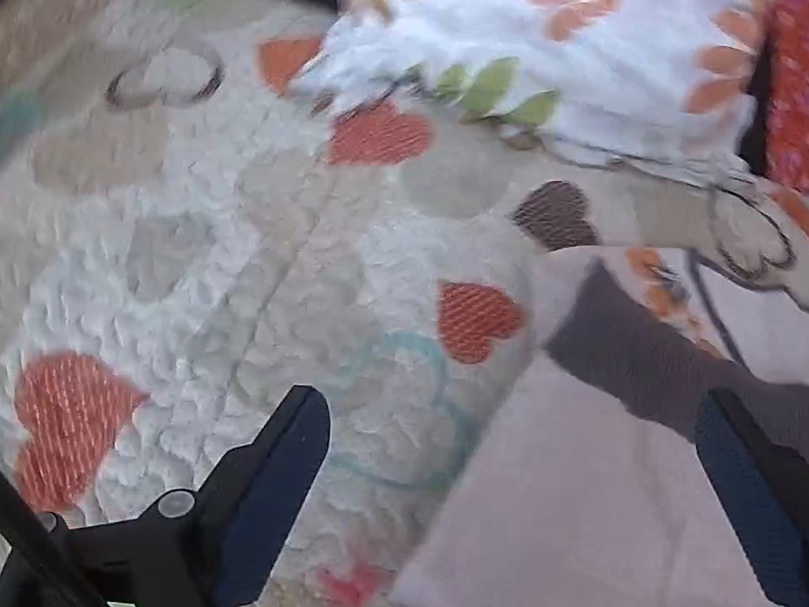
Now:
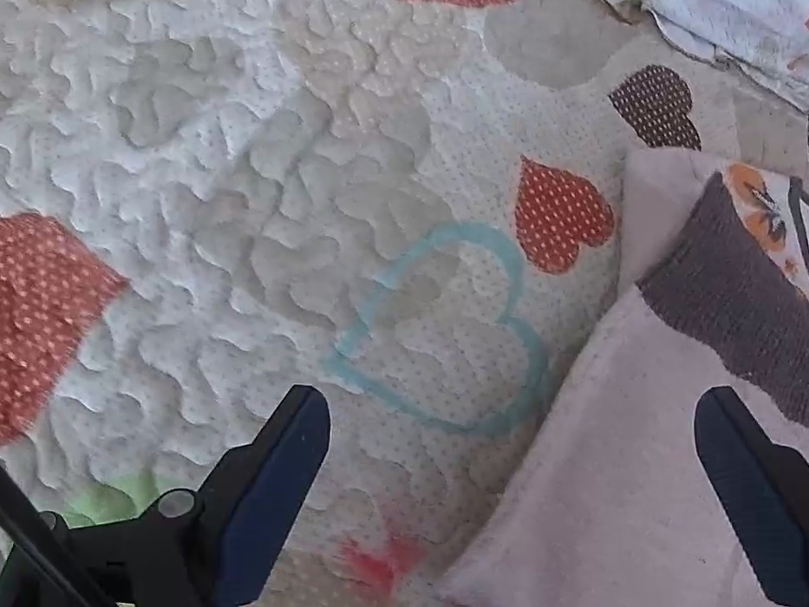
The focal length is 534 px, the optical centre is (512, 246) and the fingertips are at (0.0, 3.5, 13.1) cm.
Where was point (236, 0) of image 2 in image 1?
[203, 184]
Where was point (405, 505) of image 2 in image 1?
[366, 542]
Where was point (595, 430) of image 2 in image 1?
[517, 473]
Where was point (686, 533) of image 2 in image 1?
[610, 551]
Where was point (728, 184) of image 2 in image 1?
[622, 267]
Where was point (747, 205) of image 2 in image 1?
[646, 280]
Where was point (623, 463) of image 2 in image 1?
[545, 498]
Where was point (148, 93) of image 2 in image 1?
[148, 259]
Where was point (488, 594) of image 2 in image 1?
out of view
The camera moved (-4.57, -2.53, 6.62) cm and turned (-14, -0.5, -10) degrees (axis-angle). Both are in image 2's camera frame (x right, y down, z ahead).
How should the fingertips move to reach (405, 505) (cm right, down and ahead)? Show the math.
In image 1: (366, 542)
Lens distortion: too large to triangulate
Depth by eye ≈ 17.5 cm
Right of the camera ≈ -3.9 cm
Down from the camera ≈ 9.4 cm
From the fingertips = (right, down, depth) − fingertips = (-3.9, 9.4, 17.5) − (0.0, 3.5, 13.1) = (-3.9, 5.9, 4.4) cm
Would closing now pinch that exact spot? no
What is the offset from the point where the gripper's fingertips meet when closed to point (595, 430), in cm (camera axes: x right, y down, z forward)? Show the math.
In image 1: (517, 473)
Lens distortion: small
Without the rotation = (517, 473) rotated by (14, 0.5, 10) degrees = (495, 329)
Disparity in y = 329 − 430 = -101 px
Pixels from centre = 329 − 246 = 83 px
Depth = (focal length × move down − pixels from centre × move ahead) ÷ disparity = (534 × (-2.53) − 83 × 6.62) ÷ (-101) = (-1351.02 − 549.46) ÷ (-101) = -1900.48 ÷ (-101) = 18.8 cm
Right of the camera ≈ 3.1 cm
Down from the camera ≈ 6.8 cm
From the fingertips = (right, down, depth) − fingertips = (3.1, 6.8, 18.8) − (0.0, 3.5, 13.1) = (3.1, 3.3, 5.7) cm
Would closing now pinch that exact spot? no
